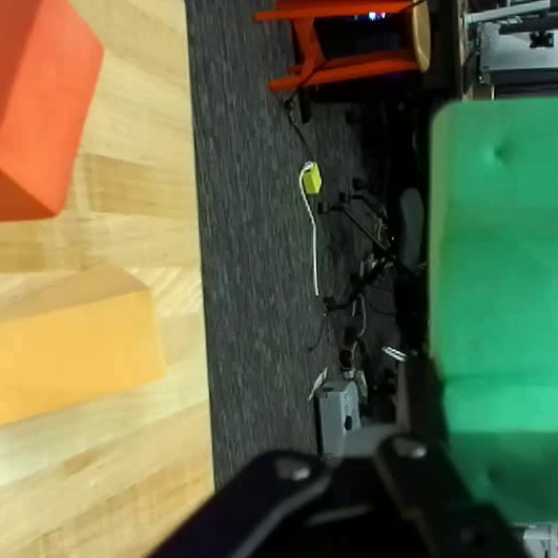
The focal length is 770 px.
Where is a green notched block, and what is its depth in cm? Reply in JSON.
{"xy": [532, 294], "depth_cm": 15.2}
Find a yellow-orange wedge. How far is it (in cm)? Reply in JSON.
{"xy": [57, 349], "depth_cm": 27.9}
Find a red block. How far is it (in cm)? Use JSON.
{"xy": [0, 105], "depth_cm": 23.7}
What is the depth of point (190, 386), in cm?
43.6
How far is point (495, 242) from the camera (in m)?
0.150
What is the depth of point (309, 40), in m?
3.328
